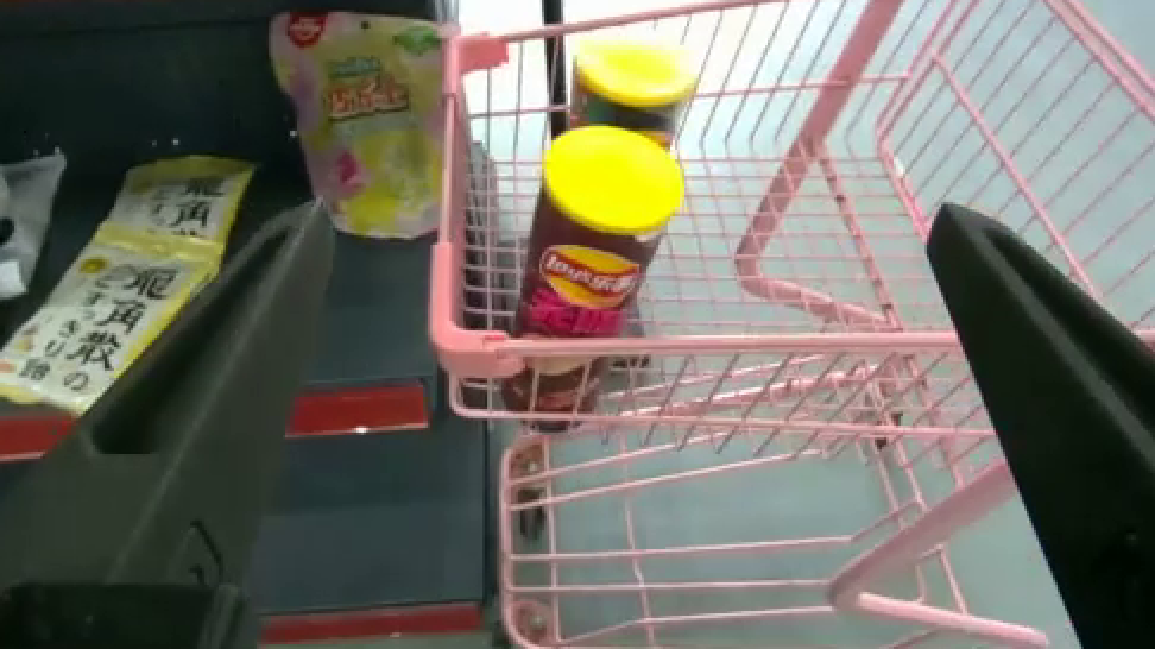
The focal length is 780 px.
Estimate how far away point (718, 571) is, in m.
1.046
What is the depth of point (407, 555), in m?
0.941
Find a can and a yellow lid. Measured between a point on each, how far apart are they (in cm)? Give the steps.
Can: pixel (635, 77), depth: about 43.1 cm
Yellow lid: pixel (614, 184), depth: about 36.7 cm
Gap across the image: about 6.7 cm
Depth gap = 43.1 - 36.7 = 6.4 cm
Straight-line distance = sqrt(gap across the image^2 + depth gap^2) = sqrt(6.7^2 + 6.4^2) = 9.3 cm
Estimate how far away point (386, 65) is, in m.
0.674
